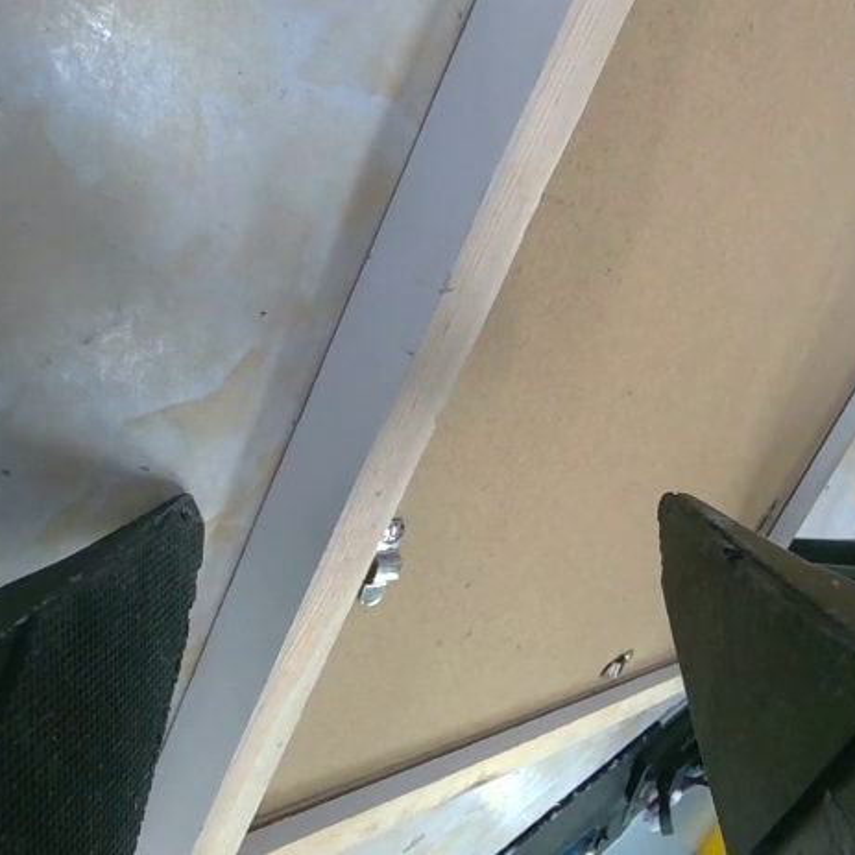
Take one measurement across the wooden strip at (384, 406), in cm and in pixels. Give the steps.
Real size ~ 2.4 cm
Edge pixels: (318, 376), (431, 428)
Size in the image = sqrt((431 - 318)**2 + (428 - 376)**2) = 124 px
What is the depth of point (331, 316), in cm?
15.3
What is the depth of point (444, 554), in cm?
21.4
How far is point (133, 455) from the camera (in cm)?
13.8
